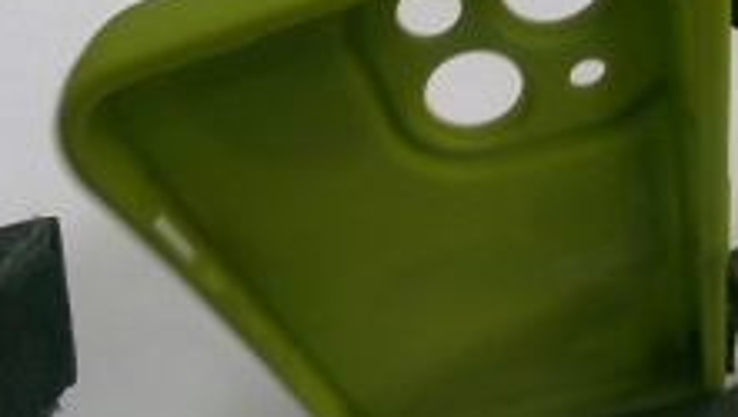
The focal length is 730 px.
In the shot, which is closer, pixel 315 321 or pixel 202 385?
pixel 315 321

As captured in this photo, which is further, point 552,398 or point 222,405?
point 222,405

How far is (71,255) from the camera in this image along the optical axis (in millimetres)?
229

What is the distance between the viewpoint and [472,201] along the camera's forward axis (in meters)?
0.12

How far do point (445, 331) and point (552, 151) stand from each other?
4.6 centimetres

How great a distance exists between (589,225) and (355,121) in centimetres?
4.7

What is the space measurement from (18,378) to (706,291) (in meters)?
0.11

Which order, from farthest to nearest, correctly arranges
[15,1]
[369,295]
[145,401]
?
[15,1] > [145,401] > [369,295]

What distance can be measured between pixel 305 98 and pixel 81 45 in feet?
0.69

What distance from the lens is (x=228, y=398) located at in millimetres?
213

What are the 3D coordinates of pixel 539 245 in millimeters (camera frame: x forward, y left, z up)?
(131, -31, -7)

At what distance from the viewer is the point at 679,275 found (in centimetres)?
13.7

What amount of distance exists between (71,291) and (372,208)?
0.14 m

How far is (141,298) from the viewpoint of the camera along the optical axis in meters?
0.23

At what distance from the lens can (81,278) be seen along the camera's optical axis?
0.23 meters

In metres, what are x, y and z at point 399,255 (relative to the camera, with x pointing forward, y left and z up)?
(0.131, -0.005, -0.008)

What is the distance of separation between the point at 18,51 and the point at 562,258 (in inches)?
9.11

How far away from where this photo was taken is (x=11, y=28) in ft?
0.92

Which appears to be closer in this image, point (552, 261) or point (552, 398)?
point (552, 261)

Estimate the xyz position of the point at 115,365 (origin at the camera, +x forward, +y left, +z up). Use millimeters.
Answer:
(211, 74, -46)

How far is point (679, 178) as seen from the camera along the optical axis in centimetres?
12.1

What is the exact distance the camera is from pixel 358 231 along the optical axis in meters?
0.13

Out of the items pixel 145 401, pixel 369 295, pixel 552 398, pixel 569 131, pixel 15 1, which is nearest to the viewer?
pixel 569 131
